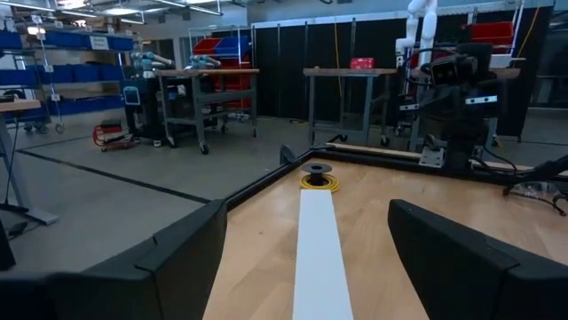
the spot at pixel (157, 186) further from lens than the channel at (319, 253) yes
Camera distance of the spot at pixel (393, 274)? Approximately 0.33 m.
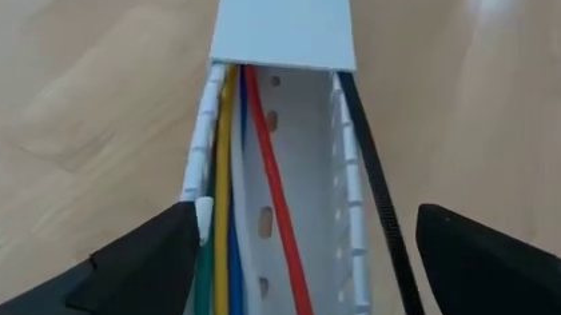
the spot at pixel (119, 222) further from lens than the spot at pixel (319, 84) no
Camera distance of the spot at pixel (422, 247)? Approximately 0.11 m.
